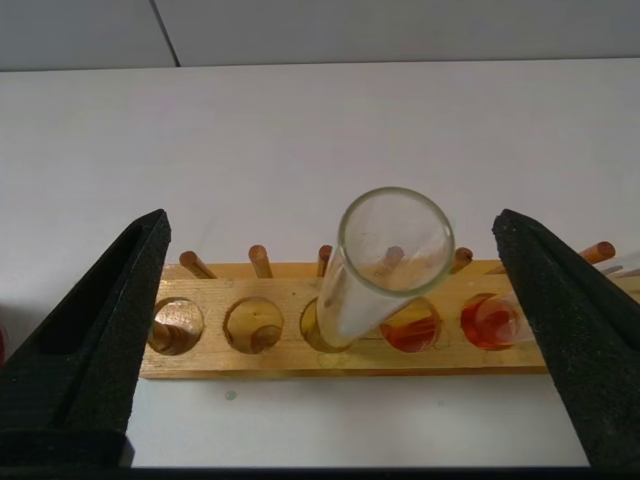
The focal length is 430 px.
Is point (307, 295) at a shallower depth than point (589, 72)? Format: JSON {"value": true}
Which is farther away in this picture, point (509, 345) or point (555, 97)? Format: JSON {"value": "point (555, 97)"}
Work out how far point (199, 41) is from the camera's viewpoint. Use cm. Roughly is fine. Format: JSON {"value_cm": 30}
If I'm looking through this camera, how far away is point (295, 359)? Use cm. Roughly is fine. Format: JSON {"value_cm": 16}
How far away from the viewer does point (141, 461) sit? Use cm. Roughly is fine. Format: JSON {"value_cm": 23}
